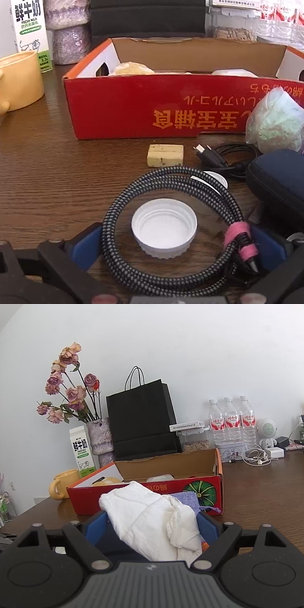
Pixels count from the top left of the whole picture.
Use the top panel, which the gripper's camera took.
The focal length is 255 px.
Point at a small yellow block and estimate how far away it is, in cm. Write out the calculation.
Pixel: (165, 155)
Edge pixels: (147, 155), (183, 155)
Size in the image = 183 - 147 = 36 px
Physical size ≈ 3.2 cm
Depth = focal length * physical size / size in the image = 255 * 3.2 / 36 = 22.7 cm
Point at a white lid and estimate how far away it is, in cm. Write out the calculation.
Pixel: (164, 232)
Edge pixels: (131, 220), (194, 235)
Size in the image = sqrt((194 - 131)^2 + (235 - 220)^2) = 65 px
Physical size ≈ 4.1 cm
Depth = focal length * physical size / size in the image = 255 * 4.1 / 65 = 16.1 cm
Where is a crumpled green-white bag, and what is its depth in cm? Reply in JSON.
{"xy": [278, 121], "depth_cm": 19.3}
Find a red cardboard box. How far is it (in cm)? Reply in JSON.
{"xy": [181, 107], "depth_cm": 24.0}
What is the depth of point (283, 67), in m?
0.42
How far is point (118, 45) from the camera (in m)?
0.40
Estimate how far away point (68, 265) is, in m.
0.07
